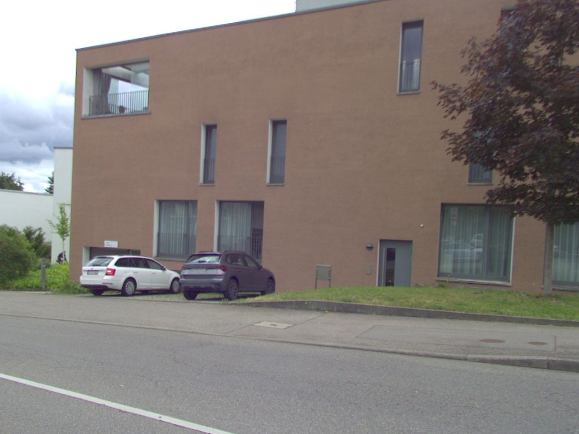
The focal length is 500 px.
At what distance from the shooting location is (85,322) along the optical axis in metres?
12.4

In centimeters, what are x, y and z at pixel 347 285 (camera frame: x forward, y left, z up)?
(1919, -213, -250)

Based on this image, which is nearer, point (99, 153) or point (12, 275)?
point (12, 275)

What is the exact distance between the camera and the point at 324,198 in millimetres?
19627

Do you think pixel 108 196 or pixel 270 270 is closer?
pixel 270 270

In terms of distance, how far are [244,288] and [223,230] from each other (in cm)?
636

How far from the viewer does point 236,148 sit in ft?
68.5

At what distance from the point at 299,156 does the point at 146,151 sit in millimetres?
7278

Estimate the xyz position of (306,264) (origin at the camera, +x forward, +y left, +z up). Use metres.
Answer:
(19.71, -0.62, -1.80)

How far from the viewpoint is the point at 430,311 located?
37.4ft

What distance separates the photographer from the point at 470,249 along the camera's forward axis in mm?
18607

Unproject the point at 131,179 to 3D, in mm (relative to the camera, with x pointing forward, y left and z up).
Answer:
(22437, 7308, 1716)

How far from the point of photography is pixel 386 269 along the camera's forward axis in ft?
62.2

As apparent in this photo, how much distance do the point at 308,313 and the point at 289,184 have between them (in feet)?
27.8

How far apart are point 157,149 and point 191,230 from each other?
12.8ft

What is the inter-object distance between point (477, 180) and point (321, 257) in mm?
5933

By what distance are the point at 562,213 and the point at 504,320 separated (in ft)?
9.95

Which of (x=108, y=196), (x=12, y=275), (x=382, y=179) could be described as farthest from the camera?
(x=108, y=196)

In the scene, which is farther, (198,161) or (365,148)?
(198,161)

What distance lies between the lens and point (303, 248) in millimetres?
19756

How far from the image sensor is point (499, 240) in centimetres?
1838

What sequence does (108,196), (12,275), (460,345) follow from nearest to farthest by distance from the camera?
(460,345)
(12,275)
(108,196)

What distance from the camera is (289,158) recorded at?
2012 centimetres
